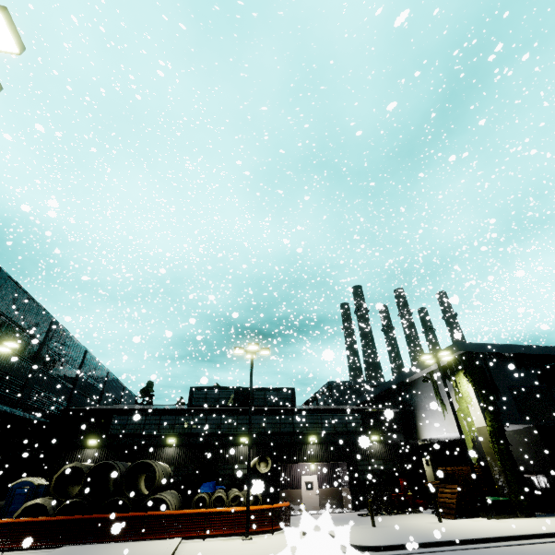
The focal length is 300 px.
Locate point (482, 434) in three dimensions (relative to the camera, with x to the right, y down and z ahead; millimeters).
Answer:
(14077, 10816, 19873)

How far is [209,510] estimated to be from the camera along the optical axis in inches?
610

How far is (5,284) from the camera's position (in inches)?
838

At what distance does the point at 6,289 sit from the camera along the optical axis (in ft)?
70.1

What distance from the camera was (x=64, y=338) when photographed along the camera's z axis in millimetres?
29057

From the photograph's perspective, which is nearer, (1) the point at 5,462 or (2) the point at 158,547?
(2) the point at 158,547

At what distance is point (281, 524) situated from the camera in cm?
65

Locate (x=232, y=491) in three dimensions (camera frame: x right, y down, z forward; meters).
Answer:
(-2.98, 14.42, 19.61)

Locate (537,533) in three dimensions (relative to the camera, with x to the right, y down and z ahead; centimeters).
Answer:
(1171, 1152, 1292)

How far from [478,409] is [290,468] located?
53.5 feet

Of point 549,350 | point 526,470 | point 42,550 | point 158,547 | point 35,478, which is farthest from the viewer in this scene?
point 549,350

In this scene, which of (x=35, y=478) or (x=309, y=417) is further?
(x=309, y=417)

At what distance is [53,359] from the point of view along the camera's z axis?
27.7 meters

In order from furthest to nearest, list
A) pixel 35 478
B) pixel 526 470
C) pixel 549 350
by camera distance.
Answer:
pixel 549 350, pixel 526 470, pixel 35 478

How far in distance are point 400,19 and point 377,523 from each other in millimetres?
24069

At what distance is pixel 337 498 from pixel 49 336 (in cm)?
2928

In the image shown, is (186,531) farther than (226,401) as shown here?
No

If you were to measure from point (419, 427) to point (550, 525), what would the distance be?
492 inches

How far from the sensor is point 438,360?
22058mm

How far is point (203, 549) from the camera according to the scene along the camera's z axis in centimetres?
1315

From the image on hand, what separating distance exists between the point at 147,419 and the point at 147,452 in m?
2.49

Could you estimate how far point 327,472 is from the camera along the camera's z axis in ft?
87.5

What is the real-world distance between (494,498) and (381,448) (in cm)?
998
